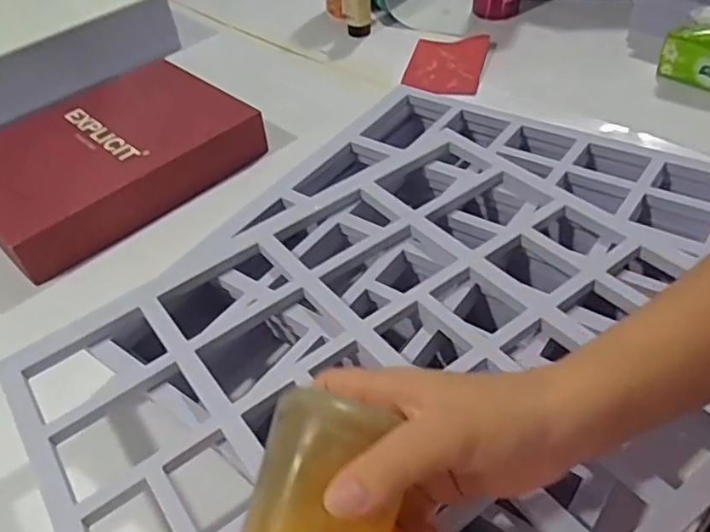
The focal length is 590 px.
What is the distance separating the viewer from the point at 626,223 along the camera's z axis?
0.463 metres

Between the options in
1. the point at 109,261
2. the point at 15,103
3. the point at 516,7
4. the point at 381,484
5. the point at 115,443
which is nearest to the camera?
the point at 381,484

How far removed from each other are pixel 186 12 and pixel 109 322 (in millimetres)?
733

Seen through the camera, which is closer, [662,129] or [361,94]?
[662,129]

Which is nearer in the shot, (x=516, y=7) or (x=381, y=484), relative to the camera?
(x=381, y=484)

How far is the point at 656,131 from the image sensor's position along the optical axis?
63.9 centimetres

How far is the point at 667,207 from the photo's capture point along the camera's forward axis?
484 mm

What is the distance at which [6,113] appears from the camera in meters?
0.781

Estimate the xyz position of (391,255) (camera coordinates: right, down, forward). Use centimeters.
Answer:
(2.8, -0.8, 47.1)

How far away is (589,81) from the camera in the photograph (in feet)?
2.415

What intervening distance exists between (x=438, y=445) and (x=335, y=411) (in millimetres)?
44

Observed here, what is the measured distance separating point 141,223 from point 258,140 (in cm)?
17.0

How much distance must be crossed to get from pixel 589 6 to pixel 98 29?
711 mm

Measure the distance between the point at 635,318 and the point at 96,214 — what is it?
0.506 m

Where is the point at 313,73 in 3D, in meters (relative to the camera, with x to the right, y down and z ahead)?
(-0.062, -0.286, 0.889)

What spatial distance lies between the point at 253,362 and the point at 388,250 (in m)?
0.145

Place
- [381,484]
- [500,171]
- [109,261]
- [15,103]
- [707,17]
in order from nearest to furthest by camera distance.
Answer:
[381,484] → [500,171] → [109,261] → [707,17] → [15,103]

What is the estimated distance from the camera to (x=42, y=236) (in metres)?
0.571

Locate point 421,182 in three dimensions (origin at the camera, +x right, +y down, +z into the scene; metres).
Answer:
(0.062, -0.078, 0.562)

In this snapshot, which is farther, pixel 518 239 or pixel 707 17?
pixel 707 17

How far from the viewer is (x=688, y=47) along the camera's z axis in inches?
27.03

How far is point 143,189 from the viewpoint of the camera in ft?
2.000

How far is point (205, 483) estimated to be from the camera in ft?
1.302
